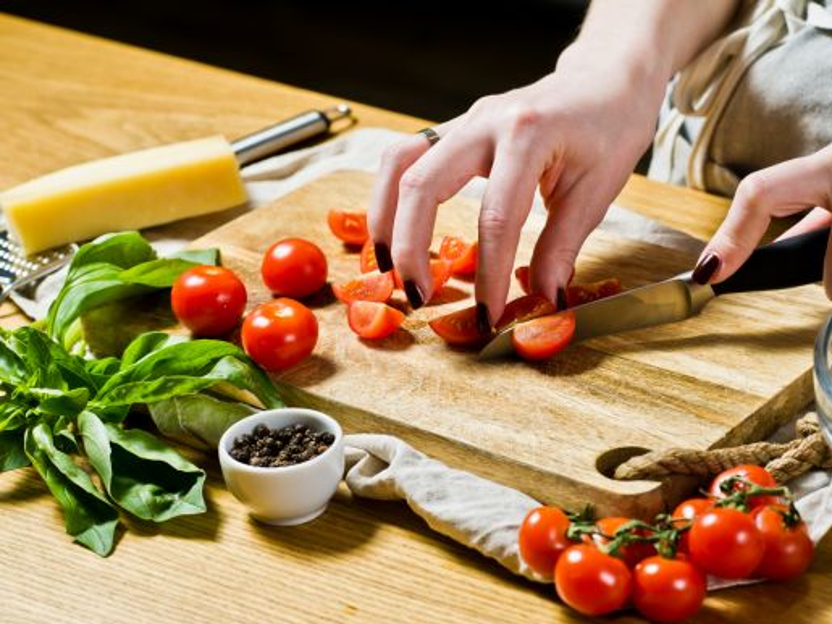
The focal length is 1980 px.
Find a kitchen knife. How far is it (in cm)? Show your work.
Location: (687, 293)
Edges: (480, 354), (823, 251)
Span in pixels = √((823 − 480)² + (354 − 251)²) = 358 px
Physical span ≈ 18.1 cm
Distance from the camera = focal length × physical span ÷ span in pixels = 1980 × 18.1 ÷ 358 = 100.1 cm
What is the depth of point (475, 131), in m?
1.017
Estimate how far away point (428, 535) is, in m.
0.899
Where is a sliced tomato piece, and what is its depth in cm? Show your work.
Location: (543, 335)
Edges: (514, 346), (574, 324)
Span in pixels = √((574 − 514)² + (346 − 324)²) = 64 px
Physical span ≈ 3.2 cm
Distance from the camera = focal length × physical span ÷ span in pixels = 1980 × 3.2 ÷ 64 = 99.0 cm
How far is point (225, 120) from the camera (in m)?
1.337
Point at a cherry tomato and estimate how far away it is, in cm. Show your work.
Location: (726, 543)
Edges: (693, 526), (760, 560)
Span in pixels = √((760 − 693)² + (560 − 526)²) = 75 px
Physical span ≈ 3.1 cm
Distance from the camera = focal length × physical span ÷ span in pixels = 1980 × 3.1 ÷ 75 = 81.8 cm
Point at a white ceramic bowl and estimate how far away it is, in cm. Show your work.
Location: (285, 480)
Edges: (225, 479), (343, 463)
Span in pixels = √((343 − 225)² + (479 − 463)²) = 119 px
Physical span ≈ 5.3 cm
Distance from the camera = focal length × physical span ÷ span in pixels = 1980 × 5.3 ÷ 119 = 88.2 cm
